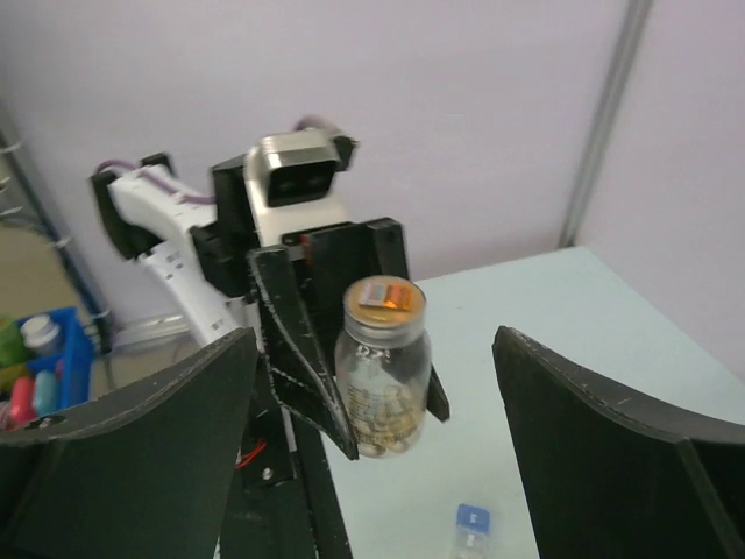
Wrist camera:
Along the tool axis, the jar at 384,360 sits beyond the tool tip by 24 mm.
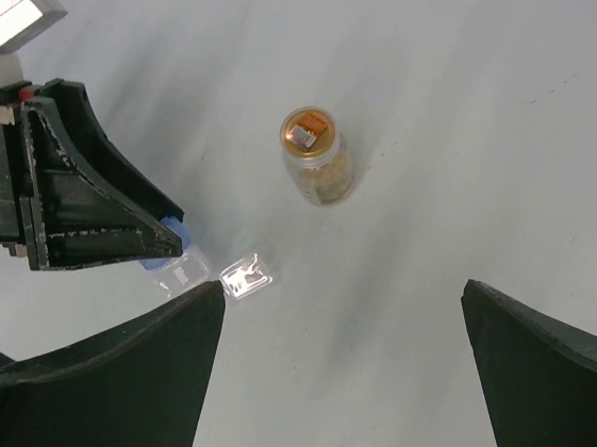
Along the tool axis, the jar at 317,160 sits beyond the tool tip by 138 mm.
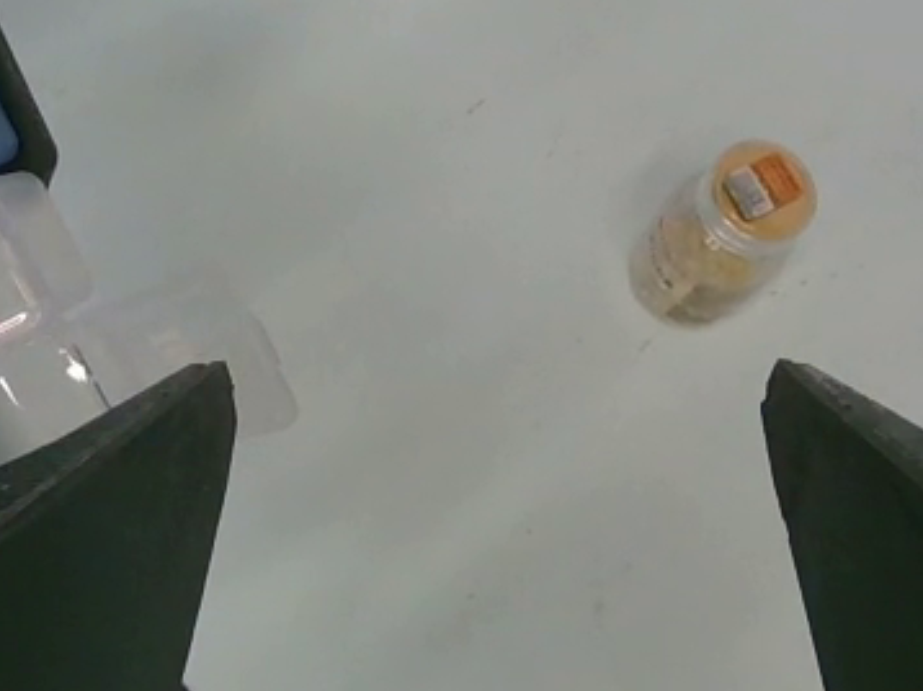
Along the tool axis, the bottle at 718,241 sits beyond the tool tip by 152 mm.
